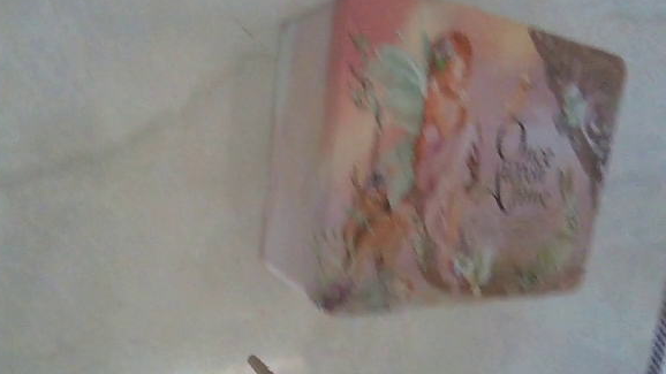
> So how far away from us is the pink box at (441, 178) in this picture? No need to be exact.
The z-distance from the camera to the pink box at (441, 178) is 270 mm.
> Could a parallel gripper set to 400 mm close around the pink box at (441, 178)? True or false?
True.
